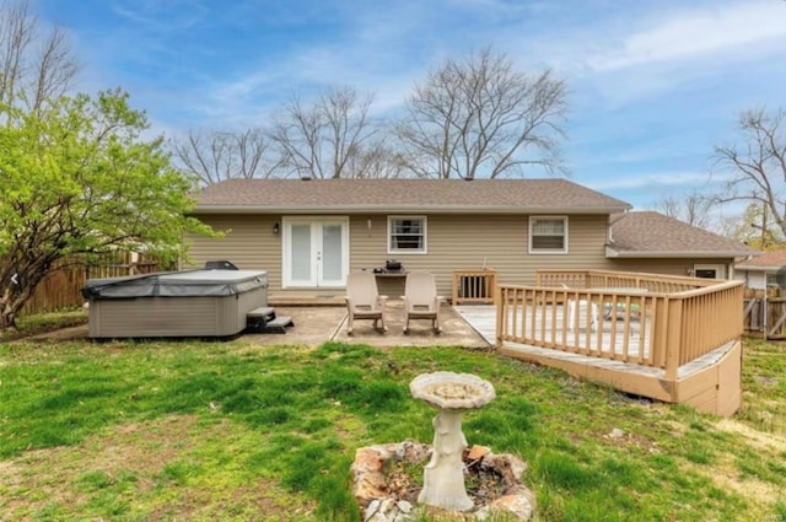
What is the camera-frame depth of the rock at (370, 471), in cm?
236.9
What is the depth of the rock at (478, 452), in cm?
261.9
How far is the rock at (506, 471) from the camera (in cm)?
247.7
